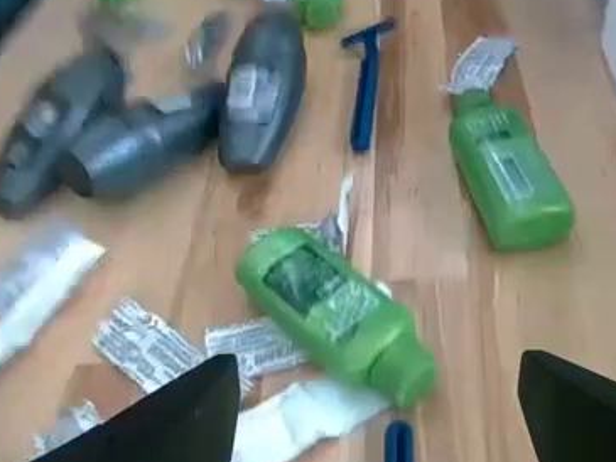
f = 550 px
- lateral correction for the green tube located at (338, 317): left
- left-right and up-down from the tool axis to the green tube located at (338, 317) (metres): left 0.01, down 0.04
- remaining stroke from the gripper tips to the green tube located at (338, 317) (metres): 0.10
